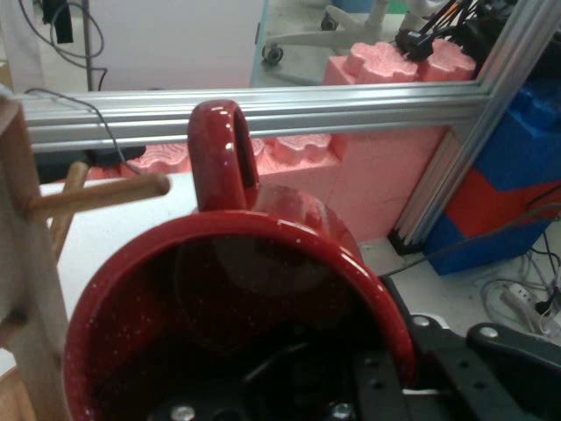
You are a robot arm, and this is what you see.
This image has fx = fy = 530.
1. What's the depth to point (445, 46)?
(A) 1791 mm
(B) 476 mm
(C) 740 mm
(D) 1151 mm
D
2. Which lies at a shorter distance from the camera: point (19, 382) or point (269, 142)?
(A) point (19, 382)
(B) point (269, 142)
A
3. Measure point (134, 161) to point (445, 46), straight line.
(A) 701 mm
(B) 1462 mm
A
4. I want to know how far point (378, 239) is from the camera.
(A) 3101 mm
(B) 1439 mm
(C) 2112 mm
B
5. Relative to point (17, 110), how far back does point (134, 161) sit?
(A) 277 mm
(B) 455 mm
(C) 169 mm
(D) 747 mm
D
